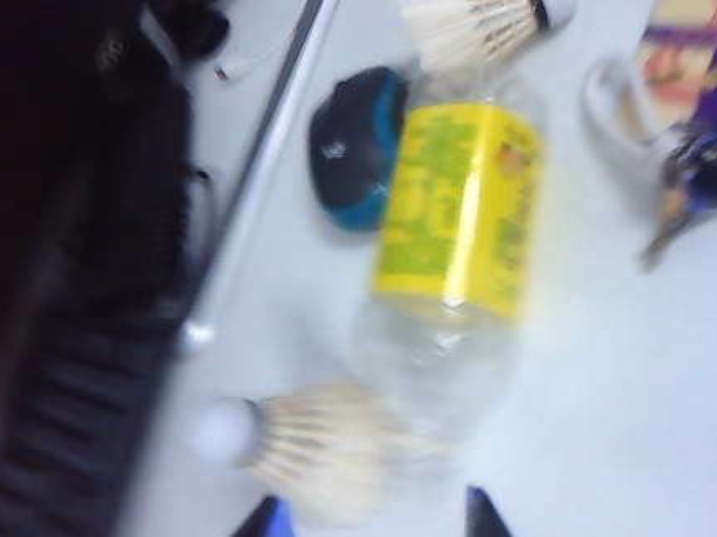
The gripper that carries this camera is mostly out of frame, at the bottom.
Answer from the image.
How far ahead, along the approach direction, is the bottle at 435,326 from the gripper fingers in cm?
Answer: Approximately 16.9 cm
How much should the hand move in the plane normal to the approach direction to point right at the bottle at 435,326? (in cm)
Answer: 0.1 cm right and 10.0 cm down
